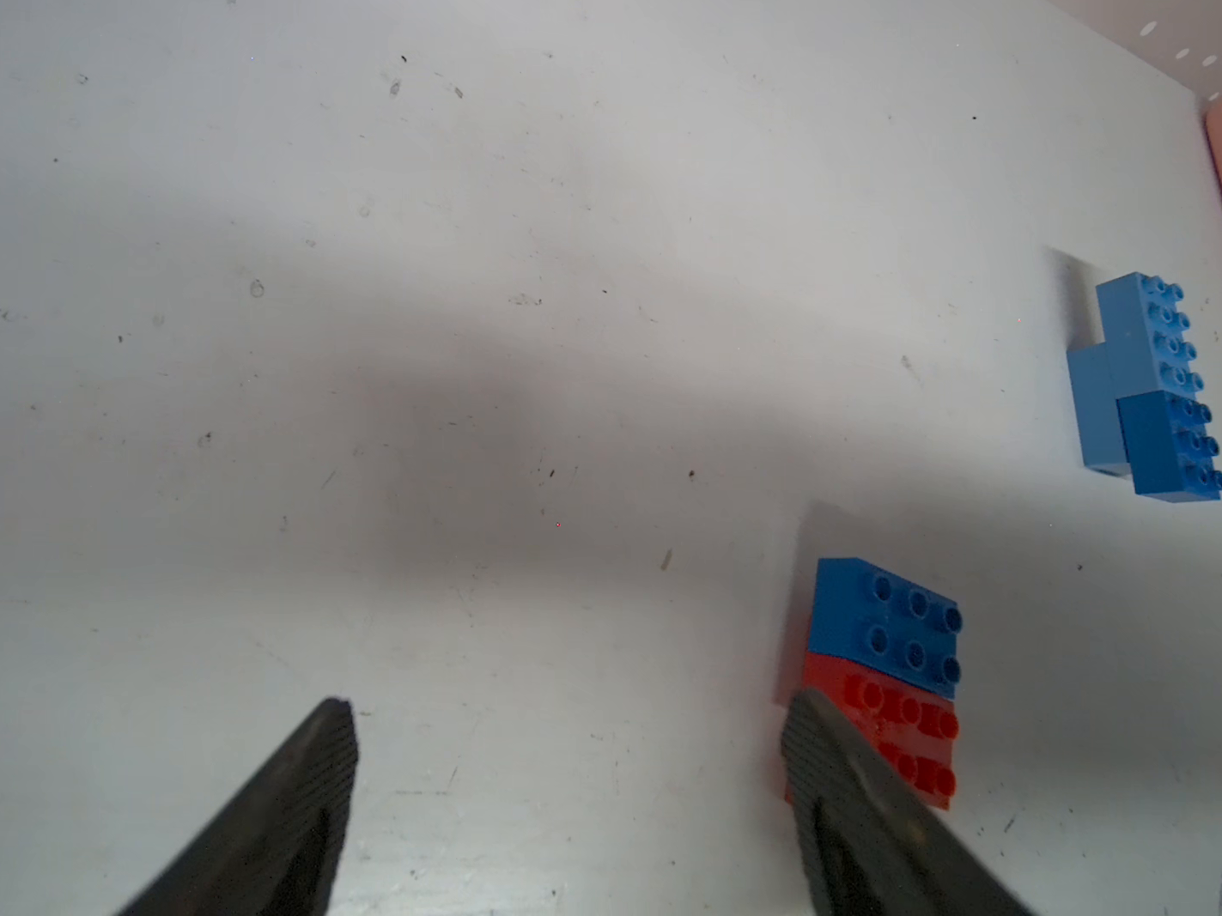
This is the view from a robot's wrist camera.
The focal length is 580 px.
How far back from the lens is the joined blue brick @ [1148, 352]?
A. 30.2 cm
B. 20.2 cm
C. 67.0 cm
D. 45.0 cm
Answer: A.
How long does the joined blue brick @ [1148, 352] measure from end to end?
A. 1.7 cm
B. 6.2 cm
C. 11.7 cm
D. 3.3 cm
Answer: B.
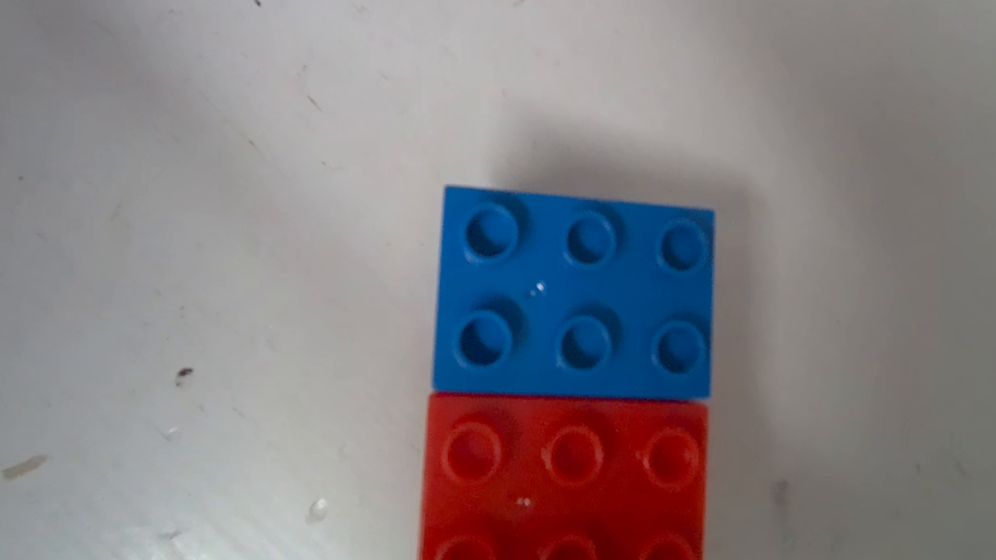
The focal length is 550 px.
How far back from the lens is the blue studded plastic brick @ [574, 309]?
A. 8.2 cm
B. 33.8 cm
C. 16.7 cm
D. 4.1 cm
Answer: A.
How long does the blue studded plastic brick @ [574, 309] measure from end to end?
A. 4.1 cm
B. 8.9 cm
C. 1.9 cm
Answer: A.
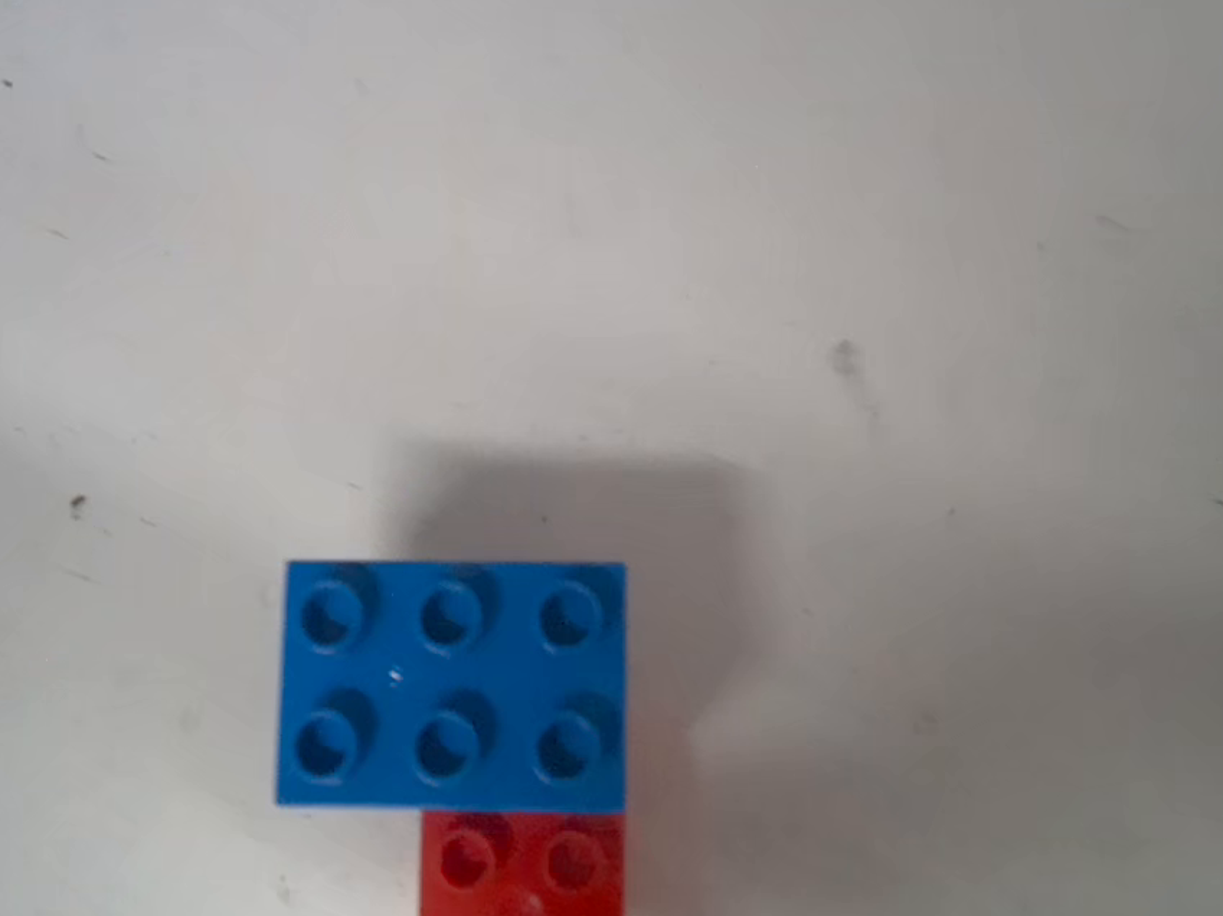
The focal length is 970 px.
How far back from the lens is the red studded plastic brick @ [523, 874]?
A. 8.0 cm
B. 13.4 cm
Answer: B.
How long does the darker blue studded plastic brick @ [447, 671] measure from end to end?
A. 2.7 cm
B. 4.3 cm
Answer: B.
